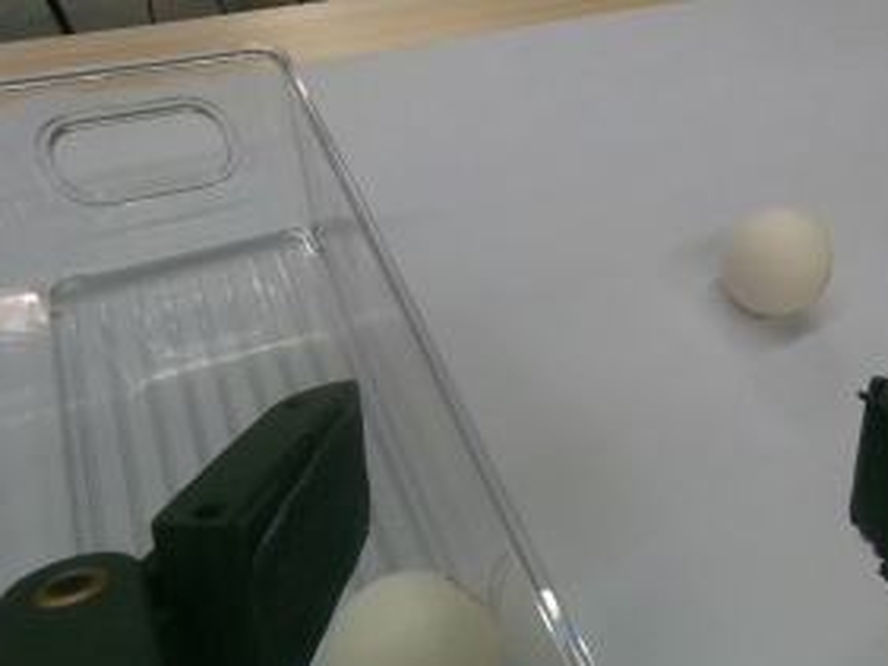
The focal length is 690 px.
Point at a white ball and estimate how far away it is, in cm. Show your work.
Location: (778, 250)
Opposite edges: (722, 261), (832, 261)
Size in the image = 832 − 722 = 110 px
Real size ≈ 3.8 cm
Distance from the camera = focal length × real size ÷ size in the image = 690 × 3.8 ÷ 110 = 23.8 cm
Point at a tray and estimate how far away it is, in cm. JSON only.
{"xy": [146, 279], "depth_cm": 24.7}
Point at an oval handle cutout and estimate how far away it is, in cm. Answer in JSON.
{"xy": [146, 149], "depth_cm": 23.7}
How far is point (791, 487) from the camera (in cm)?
22.2
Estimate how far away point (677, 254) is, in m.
0.283
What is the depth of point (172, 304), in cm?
24.2
